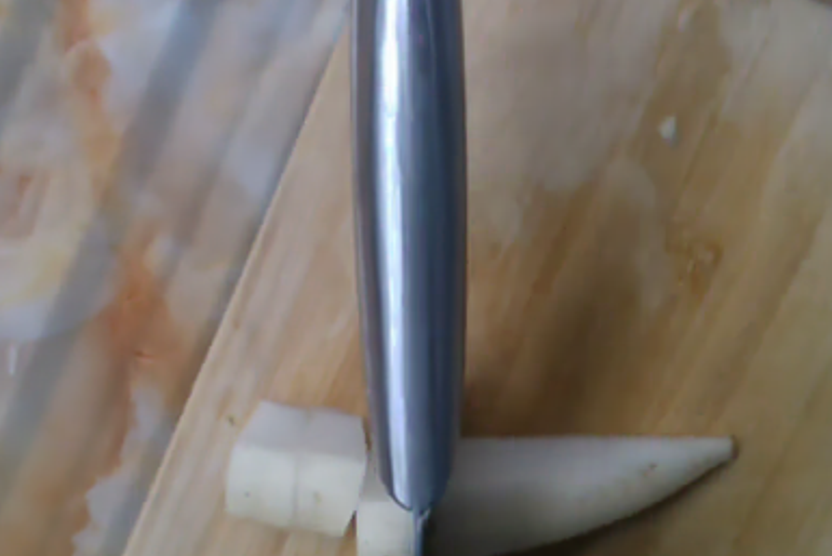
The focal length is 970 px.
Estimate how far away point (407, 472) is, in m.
0.159
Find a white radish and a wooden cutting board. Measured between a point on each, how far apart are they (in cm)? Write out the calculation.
White radish: at (294, 468), depth ≈ 24.2 cm
Wooden cutting board: at (796, 217), depth ≈ 26.7 cm
Gap across the image ≈ 14.8 cm
Depth gap = 26.7 − 24.2 = 2.5 cm
Total distance = √(gap across the image² + depth gap²) = √(14.8² + 2.5²) = 15.0 cm
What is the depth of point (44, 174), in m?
0.272
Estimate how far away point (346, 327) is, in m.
0.268
